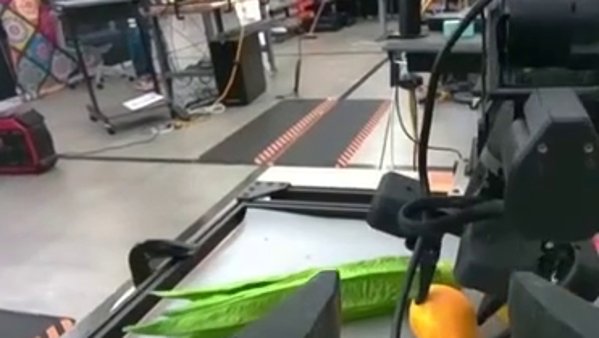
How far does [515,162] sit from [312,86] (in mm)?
4512

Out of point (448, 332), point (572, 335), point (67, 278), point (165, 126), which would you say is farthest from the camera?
point (165, 126)

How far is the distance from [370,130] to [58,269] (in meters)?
1.961

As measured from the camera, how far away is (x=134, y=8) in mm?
4073

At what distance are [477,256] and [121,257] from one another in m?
2.300

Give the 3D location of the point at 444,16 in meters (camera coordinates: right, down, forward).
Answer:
(0.312, -0.325, 1.105)

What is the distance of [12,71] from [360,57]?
3.071 meters

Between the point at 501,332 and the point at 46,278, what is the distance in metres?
2.305

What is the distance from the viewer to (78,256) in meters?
2.490

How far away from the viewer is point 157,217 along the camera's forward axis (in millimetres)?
2738

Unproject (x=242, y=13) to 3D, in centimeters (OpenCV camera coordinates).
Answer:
(-47.4, -136.3, 484.0)

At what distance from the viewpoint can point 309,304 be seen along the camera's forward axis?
0.087m

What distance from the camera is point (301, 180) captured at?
82.5 centimetres

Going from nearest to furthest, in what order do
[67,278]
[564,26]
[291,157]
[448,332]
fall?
[564,26] → [448,332] → [67,278] → [291,157]

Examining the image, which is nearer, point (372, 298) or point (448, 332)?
point (448, 332)

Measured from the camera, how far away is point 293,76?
5.030 m

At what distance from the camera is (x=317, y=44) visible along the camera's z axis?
5.853 m

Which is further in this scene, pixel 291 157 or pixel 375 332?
pixel 291 157

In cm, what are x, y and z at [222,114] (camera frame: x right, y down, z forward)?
(-58.5, -42.3, 427.1)

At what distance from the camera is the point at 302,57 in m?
5.652

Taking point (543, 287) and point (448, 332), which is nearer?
point (543, 287)

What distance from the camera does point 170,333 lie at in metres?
0.477

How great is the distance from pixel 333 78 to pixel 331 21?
3.614ft
